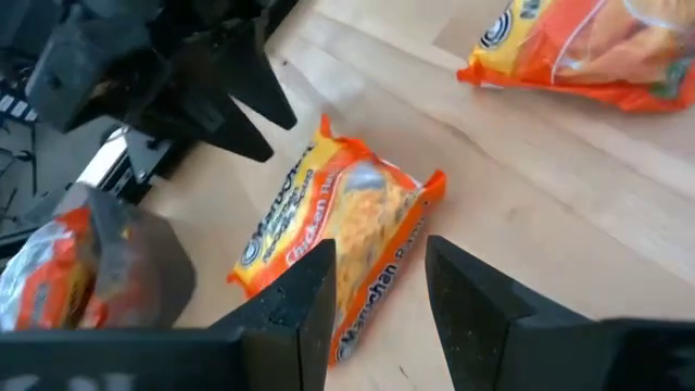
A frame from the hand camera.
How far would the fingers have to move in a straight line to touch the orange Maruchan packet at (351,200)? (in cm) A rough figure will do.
10 centimeters.

